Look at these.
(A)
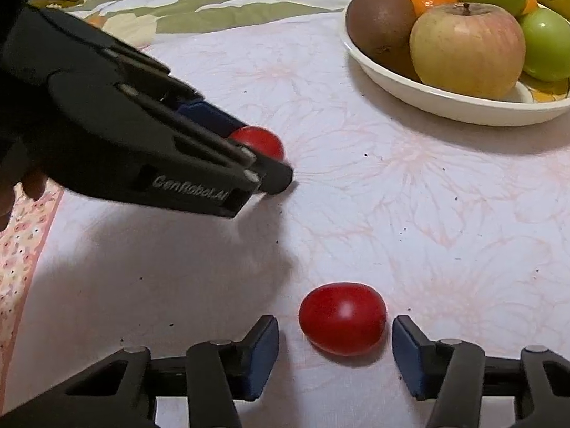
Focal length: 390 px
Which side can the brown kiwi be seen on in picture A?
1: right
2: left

1

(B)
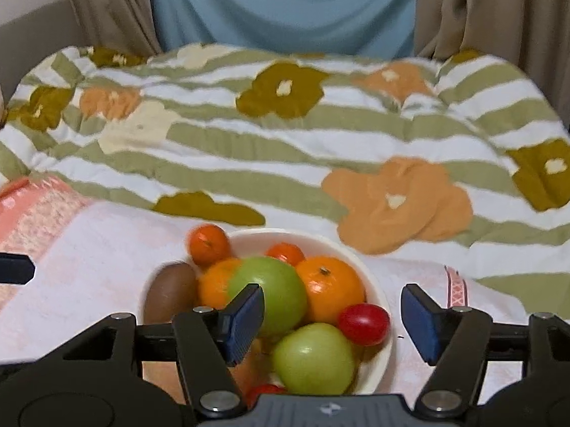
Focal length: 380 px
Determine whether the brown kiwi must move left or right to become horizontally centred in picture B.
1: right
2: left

1

